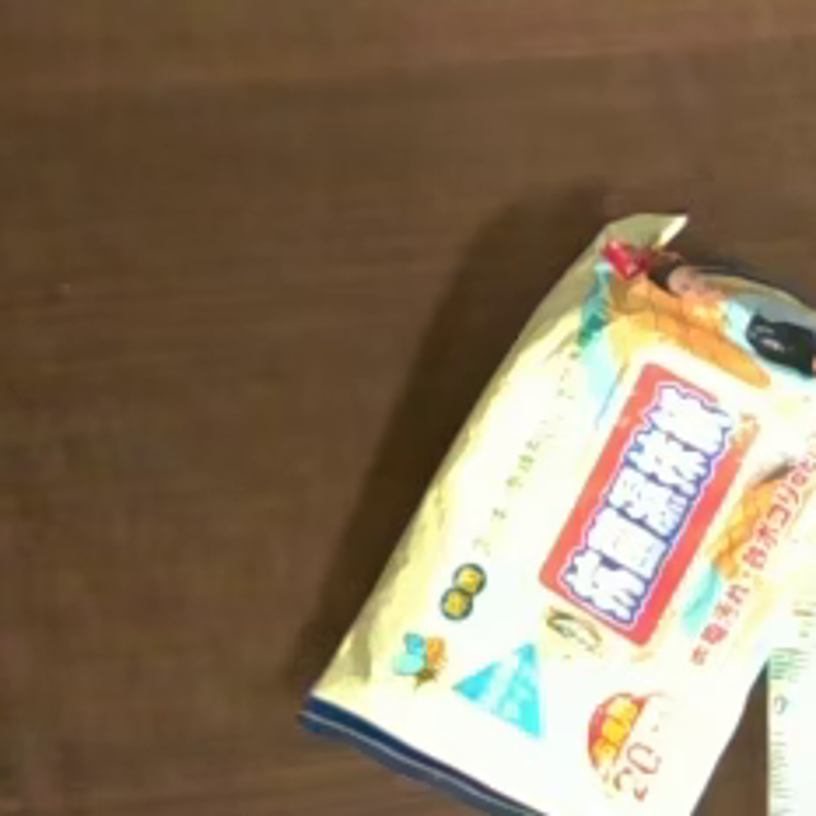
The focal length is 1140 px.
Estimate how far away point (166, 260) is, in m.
0.42
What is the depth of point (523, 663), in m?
0.37
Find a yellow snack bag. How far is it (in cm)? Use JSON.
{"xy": [555, 649], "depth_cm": 37.0}
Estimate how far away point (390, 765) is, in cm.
37.1
